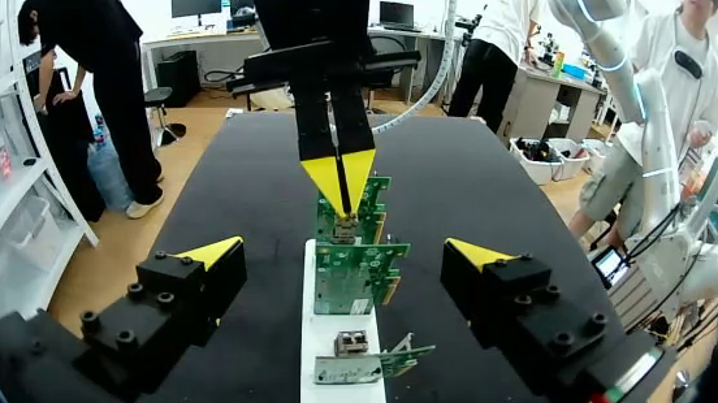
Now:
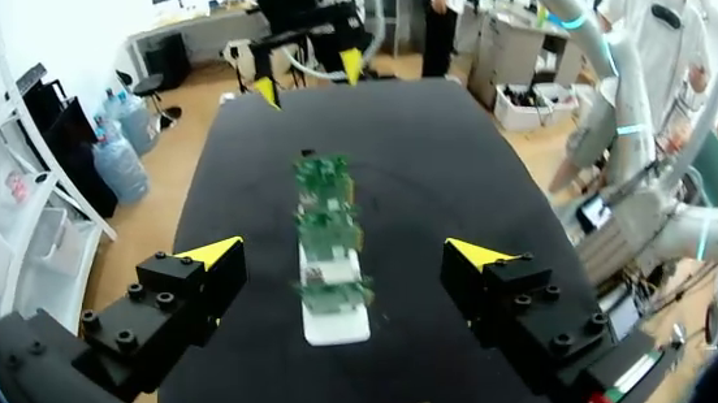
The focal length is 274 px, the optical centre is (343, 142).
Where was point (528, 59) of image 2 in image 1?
[543, 109]
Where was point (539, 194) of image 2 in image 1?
[574, 241]
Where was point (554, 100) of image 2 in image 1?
[566, 154]
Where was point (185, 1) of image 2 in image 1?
[204, 20]
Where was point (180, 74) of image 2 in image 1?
[188, 92]
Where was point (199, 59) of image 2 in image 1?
[210, 80]
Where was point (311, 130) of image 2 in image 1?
hidden
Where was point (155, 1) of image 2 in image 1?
[174, 15]
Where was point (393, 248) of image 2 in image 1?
[420, 302]
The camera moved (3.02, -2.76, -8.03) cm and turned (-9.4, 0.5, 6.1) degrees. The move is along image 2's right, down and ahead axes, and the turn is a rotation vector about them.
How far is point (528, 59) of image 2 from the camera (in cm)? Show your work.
Same point in image 1: (543, 109)
Lens distortion: too large to triangulate
Depth by eye ≈ 166.2 cm
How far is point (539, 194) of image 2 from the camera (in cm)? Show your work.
Same point in image 1: (574, 241)
Lens distortion: too large to triangulate
Depth by eye ≈ 43.2 cm
